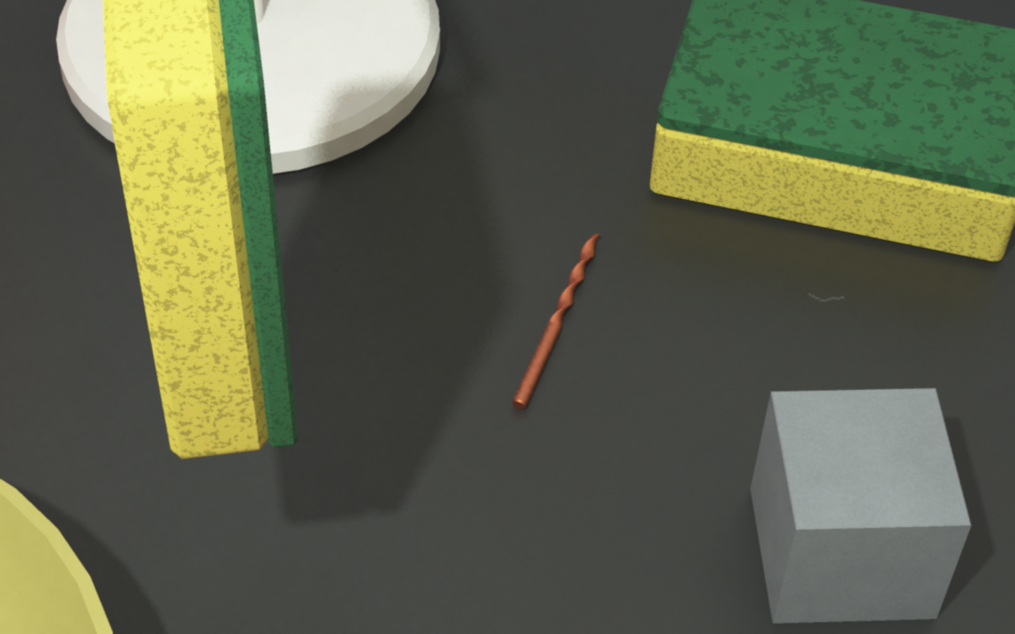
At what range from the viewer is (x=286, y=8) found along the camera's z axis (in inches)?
22.89

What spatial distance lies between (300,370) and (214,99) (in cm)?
20.5

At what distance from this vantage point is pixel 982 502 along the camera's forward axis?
1.572ft

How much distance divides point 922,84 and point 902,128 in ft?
0.069

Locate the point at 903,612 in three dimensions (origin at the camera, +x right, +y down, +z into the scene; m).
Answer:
(0.097, 0.072, 0.452)

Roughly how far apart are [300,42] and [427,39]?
0.039m

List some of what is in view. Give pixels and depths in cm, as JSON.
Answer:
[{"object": "cube", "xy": [857, 506], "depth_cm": 42.7}]

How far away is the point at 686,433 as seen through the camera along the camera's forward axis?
1.613 feet

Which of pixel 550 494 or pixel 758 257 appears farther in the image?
pixel 758 257

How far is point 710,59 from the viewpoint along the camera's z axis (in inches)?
21.31

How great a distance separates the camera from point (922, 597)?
0.447 meters

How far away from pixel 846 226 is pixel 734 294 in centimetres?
4.2

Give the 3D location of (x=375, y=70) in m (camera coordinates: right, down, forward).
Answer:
(-0.040, -0.075, 0.563)

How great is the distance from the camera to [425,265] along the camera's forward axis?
52.9 centimetres

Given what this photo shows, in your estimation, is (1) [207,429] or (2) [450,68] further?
(2) [450,68]

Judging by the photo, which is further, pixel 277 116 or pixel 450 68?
pixel 450 68

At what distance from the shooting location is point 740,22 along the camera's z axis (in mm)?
553

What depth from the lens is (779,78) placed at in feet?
1.761
